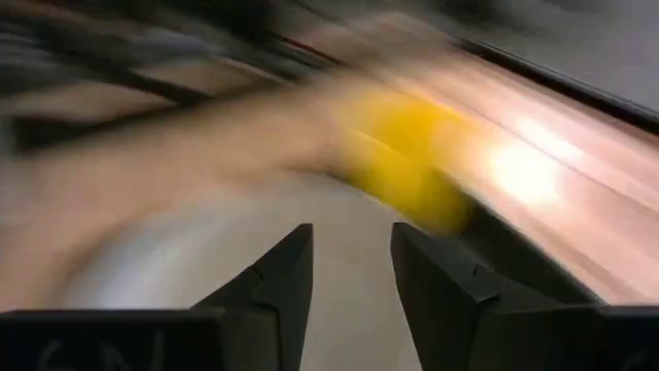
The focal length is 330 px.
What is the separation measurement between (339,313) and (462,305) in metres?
0.19

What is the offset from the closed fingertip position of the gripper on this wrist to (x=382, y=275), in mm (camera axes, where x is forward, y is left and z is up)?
(150, -32, -51)

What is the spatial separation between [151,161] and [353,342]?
0.33 metres

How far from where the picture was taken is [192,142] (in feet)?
1.44

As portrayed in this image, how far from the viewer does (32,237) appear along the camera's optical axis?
32.4 cm

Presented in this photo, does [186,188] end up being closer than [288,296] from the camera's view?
No

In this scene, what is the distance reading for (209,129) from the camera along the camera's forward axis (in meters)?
0.46

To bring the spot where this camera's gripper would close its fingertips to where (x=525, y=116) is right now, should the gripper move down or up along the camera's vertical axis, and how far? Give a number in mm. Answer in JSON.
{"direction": "up", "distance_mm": 110}

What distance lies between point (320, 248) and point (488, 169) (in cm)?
21.3

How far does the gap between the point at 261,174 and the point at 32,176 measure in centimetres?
28.1

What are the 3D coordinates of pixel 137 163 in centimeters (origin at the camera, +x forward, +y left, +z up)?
(41.0, 23.4, 2.8)

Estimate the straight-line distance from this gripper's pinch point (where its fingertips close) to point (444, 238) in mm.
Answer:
215

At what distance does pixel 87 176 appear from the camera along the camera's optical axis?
1.289ft

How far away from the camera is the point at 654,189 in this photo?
329mm

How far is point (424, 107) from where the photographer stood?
29.7cm

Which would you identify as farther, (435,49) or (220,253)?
(435,49)

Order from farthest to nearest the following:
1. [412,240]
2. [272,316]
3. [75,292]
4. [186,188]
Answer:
1. [186,188]
2. [75,292]
3. [412,240]
4. [272,316]

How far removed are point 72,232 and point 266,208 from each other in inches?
8.42

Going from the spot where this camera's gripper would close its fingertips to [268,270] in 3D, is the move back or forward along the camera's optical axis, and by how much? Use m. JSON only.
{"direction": "back", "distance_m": 0.037}

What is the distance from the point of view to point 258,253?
0.28 metres

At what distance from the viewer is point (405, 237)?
0.307ft

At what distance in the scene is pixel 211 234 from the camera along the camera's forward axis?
0.821 feet

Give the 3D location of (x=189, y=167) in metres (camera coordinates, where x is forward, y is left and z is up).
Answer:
(0.397, 0.164, 0.022)

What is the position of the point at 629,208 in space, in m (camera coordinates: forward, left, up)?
(0.312, -0.285, -0.021)

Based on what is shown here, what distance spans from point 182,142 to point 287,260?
16.22 inches

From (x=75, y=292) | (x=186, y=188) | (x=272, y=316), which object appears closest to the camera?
(x=272, y=316)

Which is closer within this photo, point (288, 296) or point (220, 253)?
point (288, 296)
